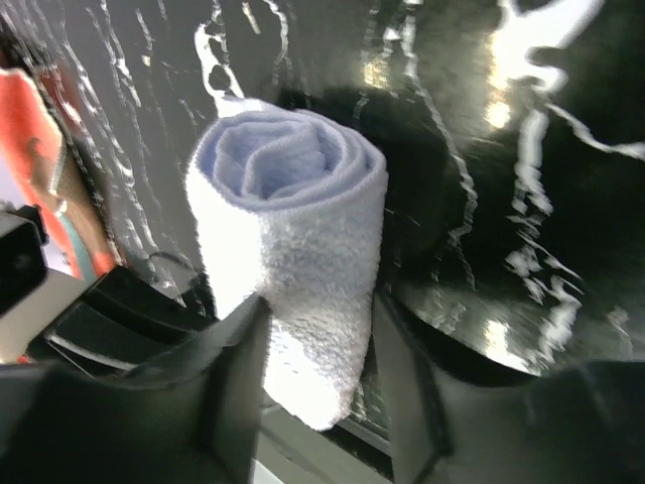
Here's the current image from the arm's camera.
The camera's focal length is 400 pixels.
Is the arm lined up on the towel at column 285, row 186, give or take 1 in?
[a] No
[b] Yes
[a] No
